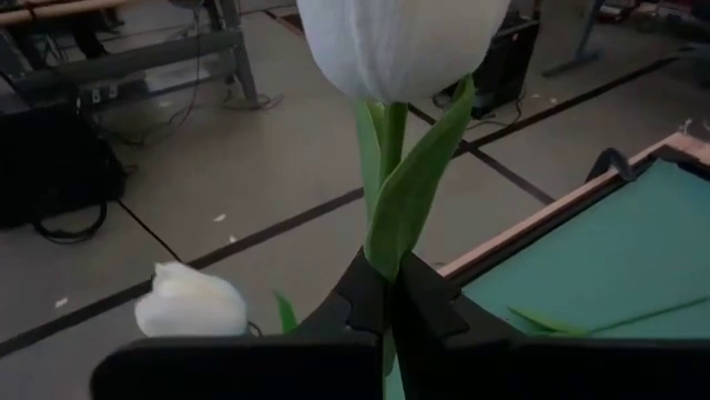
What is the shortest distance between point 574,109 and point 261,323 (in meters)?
2.595

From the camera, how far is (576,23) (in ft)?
12.524

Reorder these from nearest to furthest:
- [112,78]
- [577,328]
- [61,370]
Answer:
[577,328] < [61,370] < [112,78]

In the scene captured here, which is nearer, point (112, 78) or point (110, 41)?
point (112, 78)

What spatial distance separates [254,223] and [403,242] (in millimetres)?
1851

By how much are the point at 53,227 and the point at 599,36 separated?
4.833m

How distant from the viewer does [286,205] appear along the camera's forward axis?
1.954 m

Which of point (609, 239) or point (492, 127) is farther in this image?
point (492, 127)

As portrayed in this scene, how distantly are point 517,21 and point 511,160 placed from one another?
0.976m

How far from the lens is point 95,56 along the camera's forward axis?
88.10 inches

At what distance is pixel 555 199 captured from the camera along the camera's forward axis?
76.36 inches

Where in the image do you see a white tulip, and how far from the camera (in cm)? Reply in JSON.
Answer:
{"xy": [401, 45], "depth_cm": 7.2}

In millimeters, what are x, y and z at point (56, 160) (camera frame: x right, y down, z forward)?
(-1451, -206, 1710)

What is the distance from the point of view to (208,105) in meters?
2.774

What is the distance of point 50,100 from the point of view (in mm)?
1643

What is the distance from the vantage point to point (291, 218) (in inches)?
74.10

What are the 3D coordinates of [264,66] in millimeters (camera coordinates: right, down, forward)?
(-850, -1256, 3279)

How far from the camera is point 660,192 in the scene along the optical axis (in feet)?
2.031
